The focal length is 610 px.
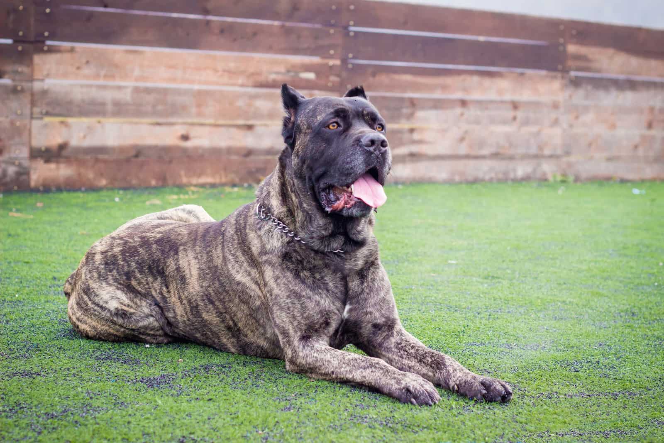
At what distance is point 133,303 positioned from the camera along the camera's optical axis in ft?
10.5

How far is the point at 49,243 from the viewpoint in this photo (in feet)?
17.0

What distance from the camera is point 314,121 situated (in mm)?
2945

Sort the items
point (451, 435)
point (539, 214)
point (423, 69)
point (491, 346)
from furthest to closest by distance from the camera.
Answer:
point (423, 69), point (539, 214), point (491, 346), point (451, 435)

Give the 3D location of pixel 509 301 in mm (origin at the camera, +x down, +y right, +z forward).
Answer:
(527, 1164, 3973)

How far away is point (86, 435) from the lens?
2.06 meters

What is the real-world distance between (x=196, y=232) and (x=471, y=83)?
7287mm

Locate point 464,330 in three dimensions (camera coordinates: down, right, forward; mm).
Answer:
(606, 737, 3367)

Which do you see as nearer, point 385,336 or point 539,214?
point 385,336

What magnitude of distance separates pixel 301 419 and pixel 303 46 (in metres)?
7.14

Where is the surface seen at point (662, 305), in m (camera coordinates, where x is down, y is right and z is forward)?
(0.55, 2.15, 3.94)

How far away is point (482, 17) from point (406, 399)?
836 cm

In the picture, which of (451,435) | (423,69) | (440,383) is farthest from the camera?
(423,69)

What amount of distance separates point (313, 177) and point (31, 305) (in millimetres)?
2007

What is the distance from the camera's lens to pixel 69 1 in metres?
7.55

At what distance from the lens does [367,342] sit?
2.87 meters

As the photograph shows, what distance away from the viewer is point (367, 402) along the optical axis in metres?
2.41

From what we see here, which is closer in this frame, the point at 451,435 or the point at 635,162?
the point at 451,435

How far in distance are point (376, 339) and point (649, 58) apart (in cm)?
1016

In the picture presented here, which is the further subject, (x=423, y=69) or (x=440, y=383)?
(x=423, y=69)

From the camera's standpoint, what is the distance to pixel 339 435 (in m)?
2.09

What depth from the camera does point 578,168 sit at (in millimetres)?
10391

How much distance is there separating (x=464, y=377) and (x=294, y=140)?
138cm
